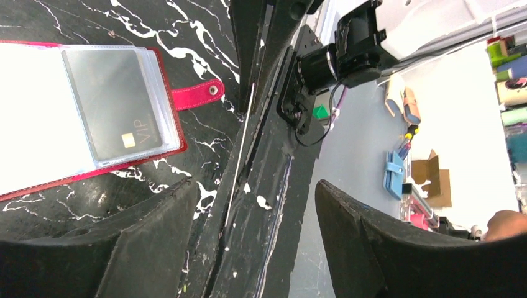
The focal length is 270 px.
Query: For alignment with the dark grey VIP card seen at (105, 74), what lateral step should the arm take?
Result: Left: 11.9 cm
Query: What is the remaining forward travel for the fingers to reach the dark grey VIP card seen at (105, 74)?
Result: 9.9 cm
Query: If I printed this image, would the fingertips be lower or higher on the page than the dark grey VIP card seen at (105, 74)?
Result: Lower
